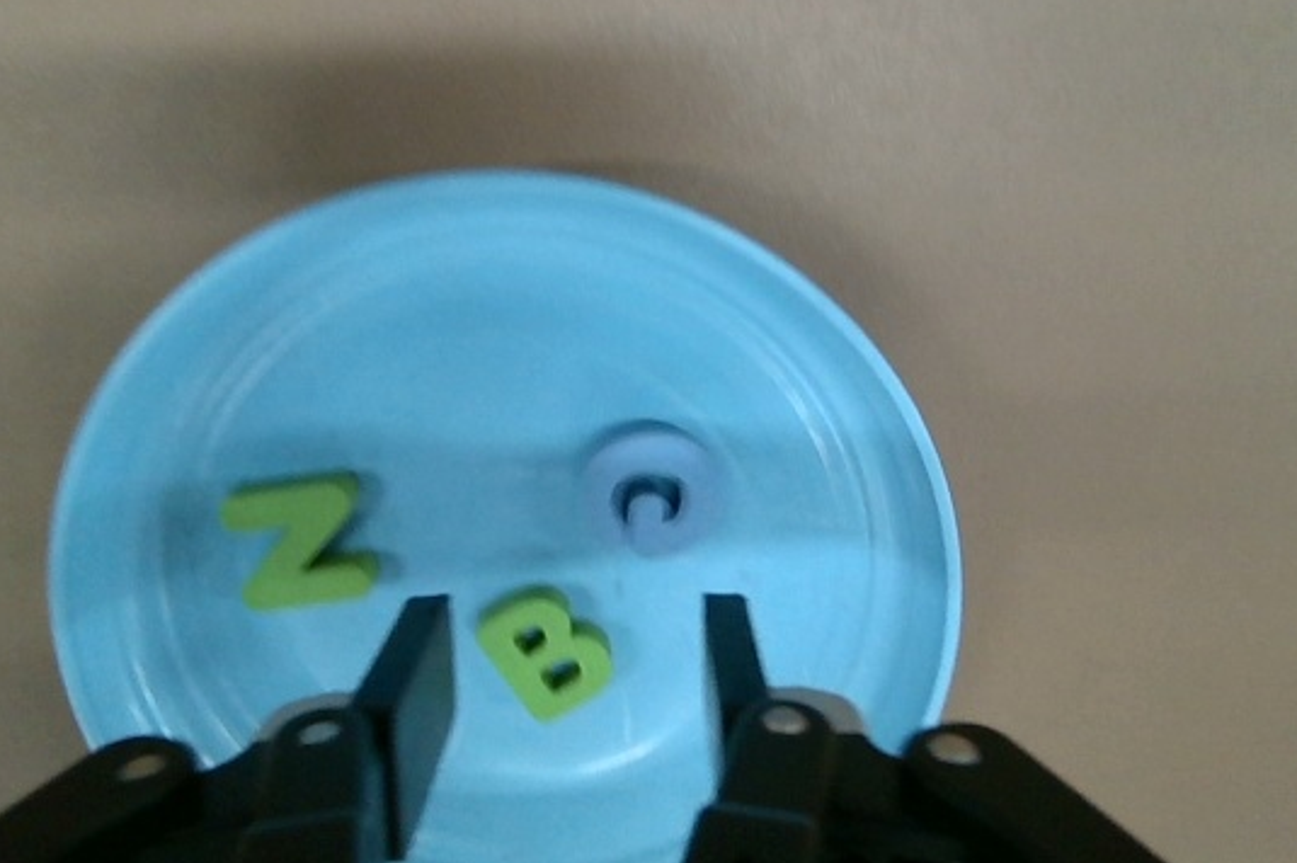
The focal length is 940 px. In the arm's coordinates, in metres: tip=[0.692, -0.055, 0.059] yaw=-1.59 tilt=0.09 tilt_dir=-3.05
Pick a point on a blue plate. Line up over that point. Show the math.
Blue plate: pixel (471, 347)
Where the gripper would land: (585, 506)
Error right in the picture ≈ -0.026 m
Error up in the picture ≈ 0.039 m
Picture right, in the arm's axes = (cos(yaw), sin(yaw)) = (cos(-1.59), sin(-1.59)) = (-0.019, -1.000)
Picture up, in the arm's axes = (-sin(yaw), cos(yaw)) = (1.000, -0.019)
Move = error right · picture right + error up · picture up = -0.026 · (-0.019, -1.000) + 0.039 · (1.000, -0.019) = (0.039, 0.025) m
New position = tip + move = (0.692, -0.055) + (0.039, 0.025) = (0.731, -0.030) m
Distance to move = √(0.039² + 0.025²) = 0.046 m
Already lined up (within 0.02 m)? 0.046 ≥ 0.02, so no
